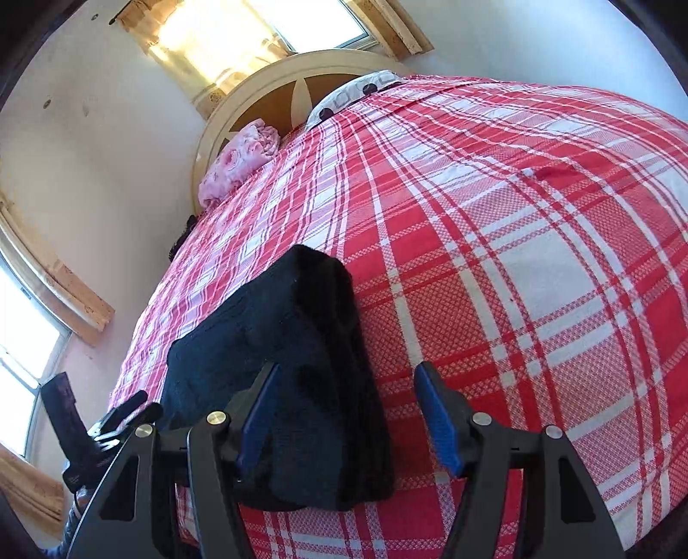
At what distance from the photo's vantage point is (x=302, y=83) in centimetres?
124.2

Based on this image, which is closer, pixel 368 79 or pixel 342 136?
pixel 342 136

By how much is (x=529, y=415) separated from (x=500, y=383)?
22 millimetres

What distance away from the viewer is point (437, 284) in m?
0.16

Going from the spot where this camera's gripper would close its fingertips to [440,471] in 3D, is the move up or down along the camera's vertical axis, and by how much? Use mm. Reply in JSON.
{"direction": "down", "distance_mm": 49}

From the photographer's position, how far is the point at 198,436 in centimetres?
6.2

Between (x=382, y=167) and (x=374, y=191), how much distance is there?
0.09m

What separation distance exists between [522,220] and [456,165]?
144 mm

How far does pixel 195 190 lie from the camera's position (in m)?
1.65

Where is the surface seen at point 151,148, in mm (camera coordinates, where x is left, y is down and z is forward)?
(1503, -1132, 1378)

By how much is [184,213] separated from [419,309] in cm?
224.0

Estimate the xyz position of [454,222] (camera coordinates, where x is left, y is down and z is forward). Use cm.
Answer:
(-8.2, -5.6, 18.4)

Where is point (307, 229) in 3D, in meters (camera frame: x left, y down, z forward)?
(0.055, -0.093, 0.359)

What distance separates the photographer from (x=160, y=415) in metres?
0.20

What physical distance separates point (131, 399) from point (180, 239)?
68.07 inches

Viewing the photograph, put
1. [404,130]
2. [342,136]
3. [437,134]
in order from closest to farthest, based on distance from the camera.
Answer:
[437,134], [404,130], [342,136]

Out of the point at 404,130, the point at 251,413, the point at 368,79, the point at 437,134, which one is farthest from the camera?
the point at 368,79

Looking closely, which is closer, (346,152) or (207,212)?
(346,152)

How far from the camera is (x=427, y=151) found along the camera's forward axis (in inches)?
13.33

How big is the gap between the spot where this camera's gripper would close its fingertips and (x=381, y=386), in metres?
0.02

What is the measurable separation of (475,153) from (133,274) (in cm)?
214.2

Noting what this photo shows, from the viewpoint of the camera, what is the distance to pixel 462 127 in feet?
1.10

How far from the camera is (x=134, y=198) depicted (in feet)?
5.23

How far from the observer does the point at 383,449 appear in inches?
4.54

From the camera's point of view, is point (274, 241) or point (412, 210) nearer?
point (412, 210)

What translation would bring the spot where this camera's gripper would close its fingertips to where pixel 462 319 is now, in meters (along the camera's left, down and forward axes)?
(-0.063, -0.024, 0.007)

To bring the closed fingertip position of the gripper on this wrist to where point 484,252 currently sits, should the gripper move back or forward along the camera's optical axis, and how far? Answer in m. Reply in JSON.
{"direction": "forward", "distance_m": 0.024}
